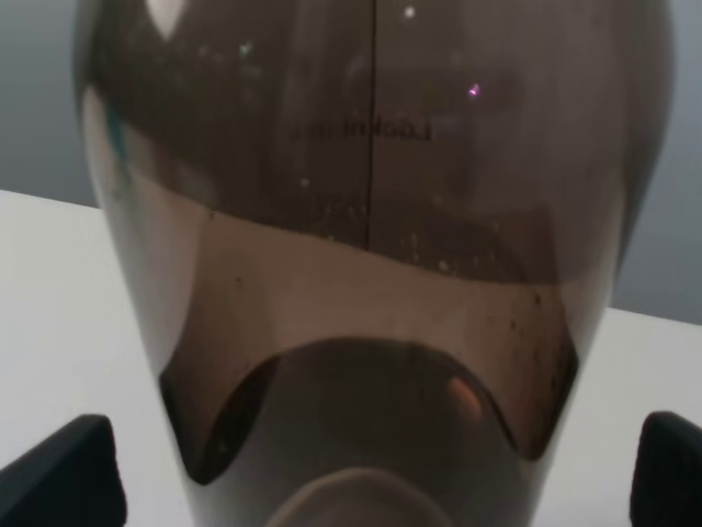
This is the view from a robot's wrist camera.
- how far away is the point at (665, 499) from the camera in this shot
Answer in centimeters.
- ~10.6 cm.
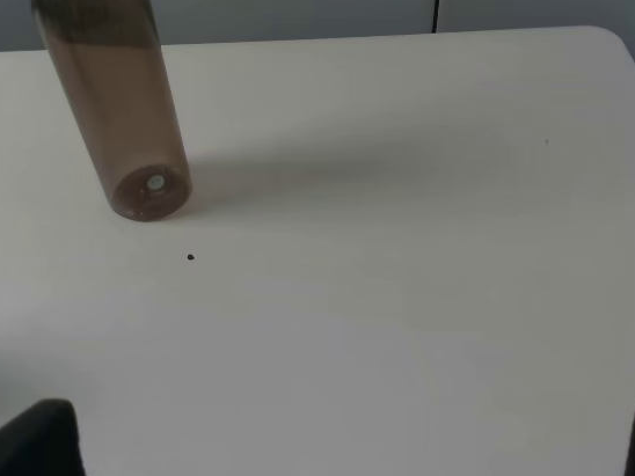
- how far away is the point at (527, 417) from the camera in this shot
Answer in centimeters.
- ~40.4 cm.
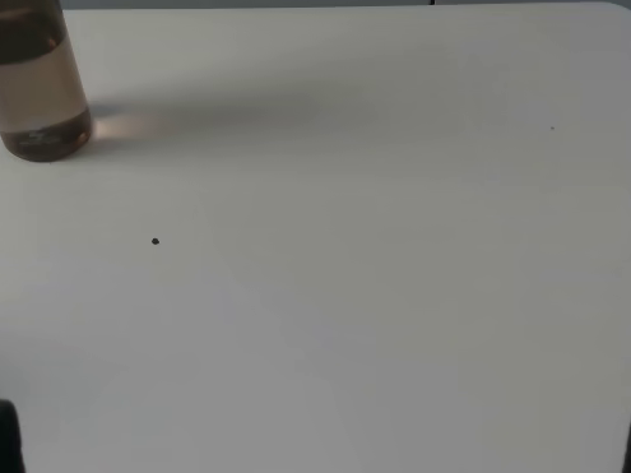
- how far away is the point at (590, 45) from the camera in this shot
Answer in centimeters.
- ~64.4 cm.
